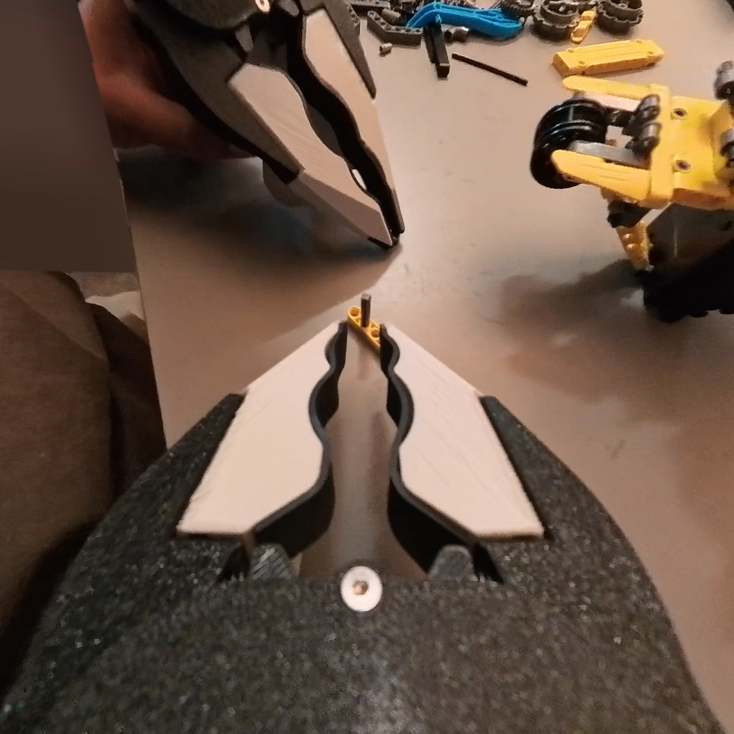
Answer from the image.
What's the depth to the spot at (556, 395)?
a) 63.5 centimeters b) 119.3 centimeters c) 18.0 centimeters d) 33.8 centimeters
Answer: c
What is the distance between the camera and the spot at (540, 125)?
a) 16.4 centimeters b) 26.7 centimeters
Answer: a
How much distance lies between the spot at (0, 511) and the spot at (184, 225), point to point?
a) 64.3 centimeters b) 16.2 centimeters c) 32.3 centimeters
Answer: b
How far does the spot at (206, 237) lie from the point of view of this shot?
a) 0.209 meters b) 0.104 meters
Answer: a
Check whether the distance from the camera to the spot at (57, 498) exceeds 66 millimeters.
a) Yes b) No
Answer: a
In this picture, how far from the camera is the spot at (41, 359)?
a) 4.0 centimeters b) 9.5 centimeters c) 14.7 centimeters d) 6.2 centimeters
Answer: c
